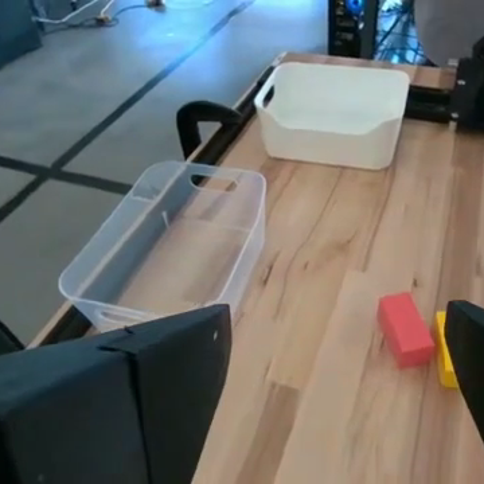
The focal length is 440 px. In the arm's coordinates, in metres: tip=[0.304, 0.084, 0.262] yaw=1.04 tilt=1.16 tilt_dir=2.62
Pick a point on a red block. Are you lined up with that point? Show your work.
Red block: at (406, 335)
Where the gripper would land if lowered vertically: below the image
Gap right in the image ≈ 0.078 m
Gap up in the image ≈ 0.158 m
Image right, in the arm's axes = (cos(yaw), sin(yaw)) = (cos(1.04), sin(1.04)) = (0.506, 0.862)
Image up, in the arm's axes = (-sin(yaw), cos(yaw)) = (-0.862, 0.506)
Move = gap right × image right + gap up × image up = 0.078 × (0.506, 0.862) + 0.158 × (-0.862, 0.506) = (-0.097, 0.147) m
New position = tip + move = (0.304, 0.084) + (-0.097, 0.147) = (0.207, 0.231) m
Length of the move = √((-0.097)² + 0.147²) = 0.176 m
Lined up (within 0.02 m)? 0.176 ≥ 0.02, so no
